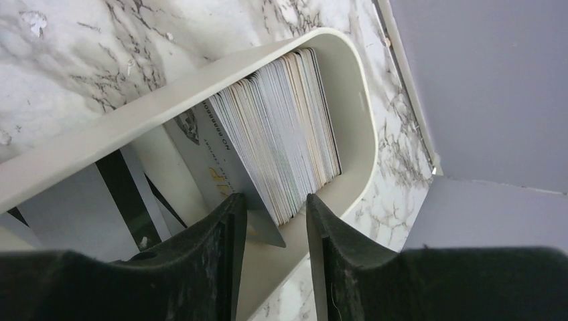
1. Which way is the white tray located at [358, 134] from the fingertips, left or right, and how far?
4.9 cm to the right or so.
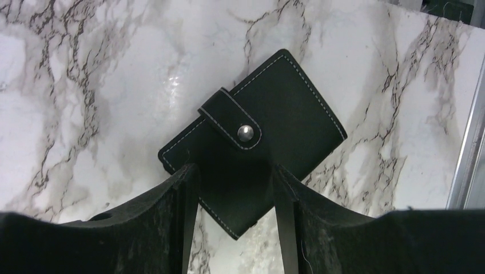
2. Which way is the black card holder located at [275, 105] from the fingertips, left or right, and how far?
2.5 cm to the right or so.
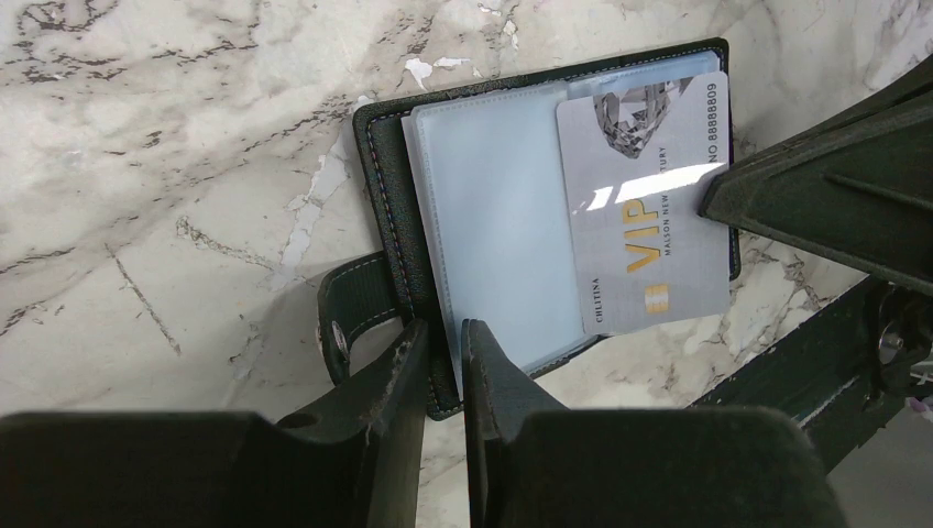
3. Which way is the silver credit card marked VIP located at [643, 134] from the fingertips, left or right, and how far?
6.6 cm to the right or so.
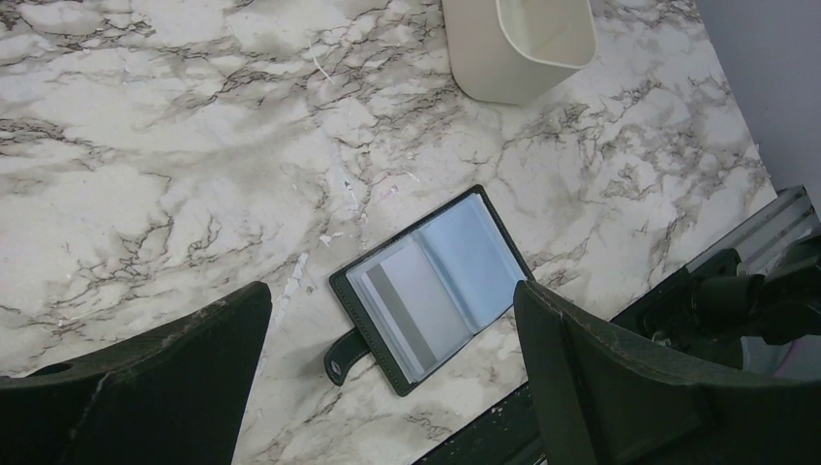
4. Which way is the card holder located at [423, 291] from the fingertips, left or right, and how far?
1.5 cm to the right or so.
